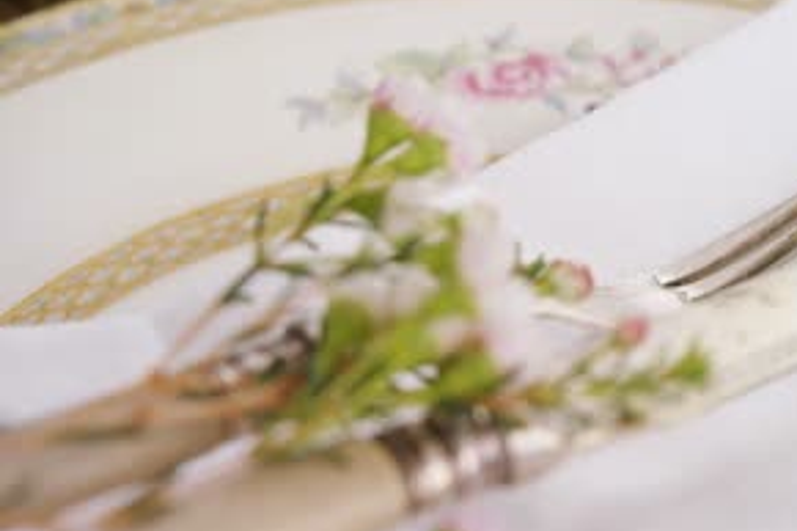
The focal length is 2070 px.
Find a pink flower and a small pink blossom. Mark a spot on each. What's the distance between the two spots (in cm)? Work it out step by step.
Pink flower: pixel (386, 290), depth ≈ 30.4 cm
Small pink blossom: pixel (432, 119), depth ≈ 31.5 cm
Offset across the image ≈ 2.6 cm
Depth offset = 31.5 − 30.4 = 1.1 cm
Straight-line distance = √(offset across the image² + depth offset²) = √(2.6² + 1.1²) = 2.8 cm
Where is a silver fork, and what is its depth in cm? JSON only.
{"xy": [773, 240], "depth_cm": 39.8}
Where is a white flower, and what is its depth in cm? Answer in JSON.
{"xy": [498, 290], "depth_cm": 29.5}
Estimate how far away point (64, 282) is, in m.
0.403
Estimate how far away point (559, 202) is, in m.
0.414
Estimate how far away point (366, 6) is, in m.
0.476
